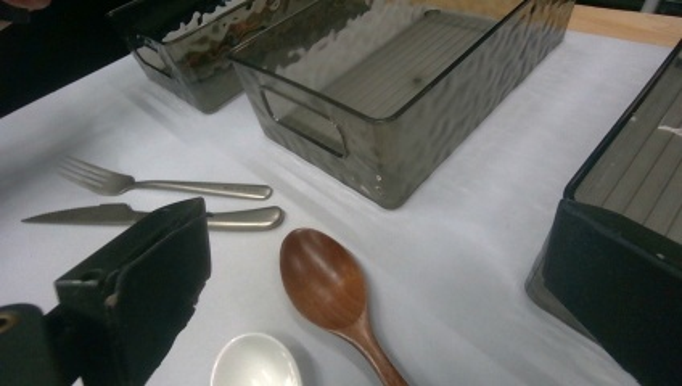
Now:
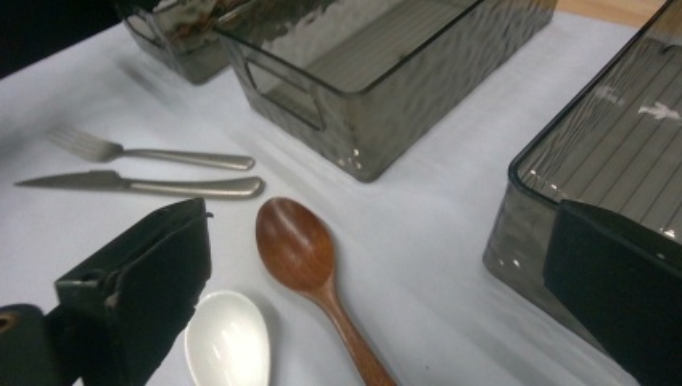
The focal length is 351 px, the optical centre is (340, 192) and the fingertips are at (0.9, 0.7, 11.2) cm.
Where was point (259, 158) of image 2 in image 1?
[276, 186]
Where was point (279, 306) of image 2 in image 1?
[310, 347]
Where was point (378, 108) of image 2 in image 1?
[406, 133]
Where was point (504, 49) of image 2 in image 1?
[521, 68]
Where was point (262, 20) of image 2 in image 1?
[276, 46]
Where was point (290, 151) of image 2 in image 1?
[308, 179]
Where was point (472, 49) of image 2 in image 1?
[492, 70]
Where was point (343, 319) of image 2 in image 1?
[382, 360]
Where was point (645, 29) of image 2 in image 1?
[677, 50]
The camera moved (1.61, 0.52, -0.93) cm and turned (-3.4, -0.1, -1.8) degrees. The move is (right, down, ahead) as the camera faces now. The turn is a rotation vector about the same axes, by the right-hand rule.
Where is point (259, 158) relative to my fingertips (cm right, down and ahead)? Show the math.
In image 1: (276, 186)
Lens distortion: small
With the camera's turn undone = (276, 186) rotated by (3.4, 0.1, 1.8) degrees = (277, 163)
Disparity in x = 277 − 259 = 18 px
Pixels from centre = 277 − 340 = -63 px
Depth = (focal length × move right − pixels from centre × move ahead) / disparity = (351 × 1.61 − (-63) × (-0.93)) / 18 = (565.11 − 58.59) / 18 = 506.52 / 18 = 28.1 cm
Right of the camera = (x − centre x) × depth / focal length = (259 − 340) × 28.1 / 351 = -6.5 cm
Down from the camera = (y − centre y) × depth / focal length = (158 − 192) × 28.1 / 351 = -2.7 cm
Offset = (right, down, depth) − fingertips = (-6.5, -2.7, 28.1) − (0.9, 0.7, 11.2) = (-7.4, -3.4, 16.9) cm
Between the fingers? no
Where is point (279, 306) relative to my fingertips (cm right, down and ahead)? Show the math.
In image 1: (310, 347)
Lens distortion: small
With the camera's turn undone = (310, 347) rotated by (3.4, 0.1, 1.8) degrees = (307, 322)
Disparity in x = 307 − 279 = 28 px
Pixels from centre = 307 − 340 = -33 px
Depth = (focal length × move right − pixels from centre × move ahead) / disparity = (351 × 1.61 − (-33) × (-0.93)) / 28 = (565.11 − 30.69) / 28 = 534.42 / 28 = 19.1 cm
Right of the camera = (x − centre x) × depth / focal length = (279 − 340) × 19.1 / 351 = -3.3 cm
Down from the camera = (y − centre y) × depth / focal length = (306 − 192) × 19.1 / 351 = 6.2 cm
Offset = (right, down, depth) − fingertips = (-3.3, 6.2, 19.1) − (0.9, 0.7, 11.2) = (-4.2, 5.5, 7.9) cm
Between the fingers? no
